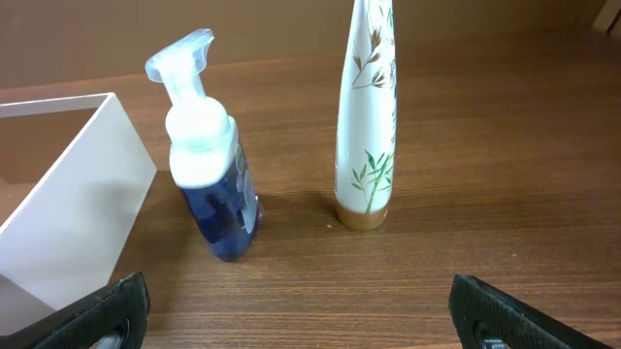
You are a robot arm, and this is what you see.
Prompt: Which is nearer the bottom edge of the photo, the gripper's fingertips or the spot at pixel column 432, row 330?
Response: the spot at pixel column 432, row 330

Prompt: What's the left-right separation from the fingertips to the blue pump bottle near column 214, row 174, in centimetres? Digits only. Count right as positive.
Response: -6.3

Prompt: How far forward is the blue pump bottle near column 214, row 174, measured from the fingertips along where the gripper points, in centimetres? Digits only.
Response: 12.1

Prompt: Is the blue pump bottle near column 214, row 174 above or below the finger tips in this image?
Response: above

